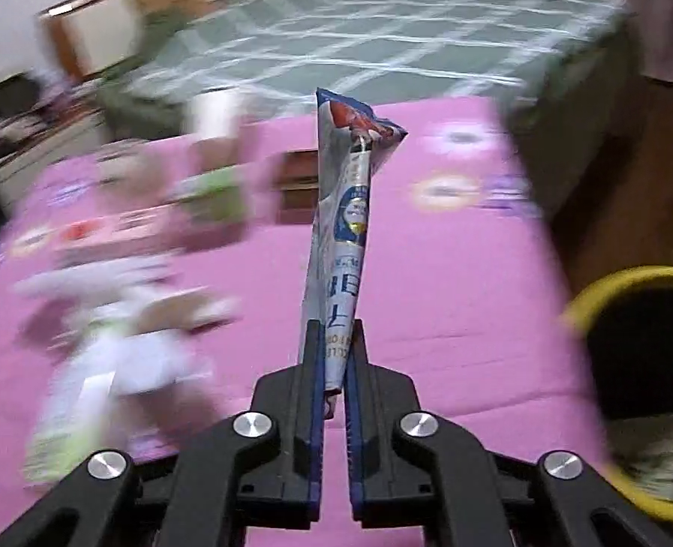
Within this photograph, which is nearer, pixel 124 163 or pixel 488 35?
pixel 124 163

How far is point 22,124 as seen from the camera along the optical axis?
1618 millimetres

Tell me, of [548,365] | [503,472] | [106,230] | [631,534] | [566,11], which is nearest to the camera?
[631,534]

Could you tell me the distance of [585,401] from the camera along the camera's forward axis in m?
0.243

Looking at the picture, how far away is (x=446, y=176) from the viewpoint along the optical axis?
0.417m

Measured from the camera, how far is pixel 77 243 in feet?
1.273

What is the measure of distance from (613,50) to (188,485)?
186.8 centimetres

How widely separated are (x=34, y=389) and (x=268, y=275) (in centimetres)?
22.3

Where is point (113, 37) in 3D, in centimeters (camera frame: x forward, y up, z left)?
(200.1, 121.6, 118.8)

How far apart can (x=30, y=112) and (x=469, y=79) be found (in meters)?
1.855

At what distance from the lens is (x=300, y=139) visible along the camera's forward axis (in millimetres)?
510

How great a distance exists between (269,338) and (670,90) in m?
2.952

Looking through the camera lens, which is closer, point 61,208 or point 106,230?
point 106,230

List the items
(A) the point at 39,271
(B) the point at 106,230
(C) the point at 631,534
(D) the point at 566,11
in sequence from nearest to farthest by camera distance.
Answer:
1. (C) the point at 631,534
2. (B) the point at 106,230
3. (A) the point at 39,271
4. (D) the point at 566,11

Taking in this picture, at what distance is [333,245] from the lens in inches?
4.70

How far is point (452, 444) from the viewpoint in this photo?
0.246 ft

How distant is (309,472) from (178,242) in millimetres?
383

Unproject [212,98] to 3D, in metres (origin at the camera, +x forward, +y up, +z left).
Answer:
(0.498, 0.202, 0.145)

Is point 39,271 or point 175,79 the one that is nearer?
point 39,271

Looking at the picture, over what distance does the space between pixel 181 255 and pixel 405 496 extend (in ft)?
1.239

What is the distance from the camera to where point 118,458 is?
0.228 ft

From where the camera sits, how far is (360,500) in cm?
7.1

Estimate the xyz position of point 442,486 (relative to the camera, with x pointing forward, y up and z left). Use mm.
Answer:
(66, -34, -16)
